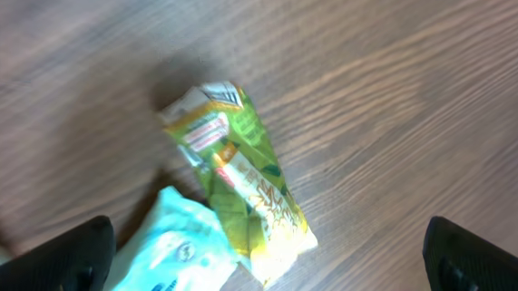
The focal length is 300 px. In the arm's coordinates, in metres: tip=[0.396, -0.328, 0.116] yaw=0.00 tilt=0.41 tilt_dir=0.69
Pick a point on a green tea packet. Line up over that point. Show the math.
Green tea packet: pixel (215, 128)
Where the gripper would land: (221, 165)
Offset right in the image ≈ -0.002 m
Offset up in the image ≈ 0.020 m
Image right, in the arm's axes = (cos(yaw), sin(yaw)) = (cos(0.00), sin(0.00)) = (1.000, 0.000)
Image up, in the arm's axes = (-sin(yaw), cos(yaw)) = (0.000, 1.000)
Move = offset right · image right + offset up · image up = -0.002 · (1.000, 0.000) + 0.020 · (0.000, 1.000) = (-0.002, 0.020) m
Goal = tip + move = (0.396, -0.328) + (-0.002, 0.020) = (0.394, -0.308) m
Length of the move = √((-0.002)² + 0.020²) = 0.02010 m
Lined up to begin with (within 0.02 m)? 0.02010 ≥ 0.02, so no
